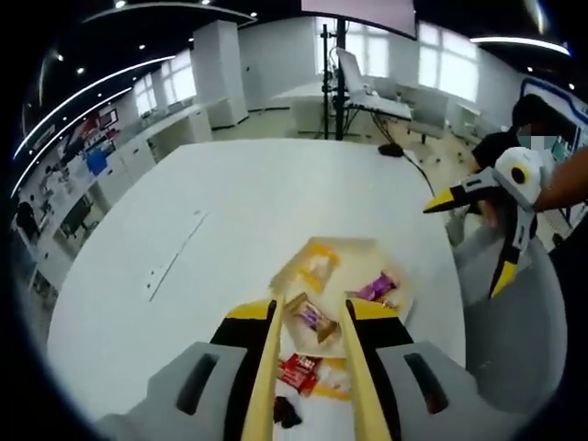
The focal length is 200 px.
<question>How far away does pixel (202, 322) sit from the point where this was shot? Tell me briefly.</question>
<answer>Maybe 25.2 centimetres.</answer>
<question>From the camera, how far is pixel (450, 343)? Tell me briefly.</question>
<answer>Depth: 19.5 centimetres.</answer>
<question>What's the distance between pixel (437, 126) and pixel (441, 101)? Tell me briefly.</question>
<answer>It comes to 38.3 centimetres.</answer>
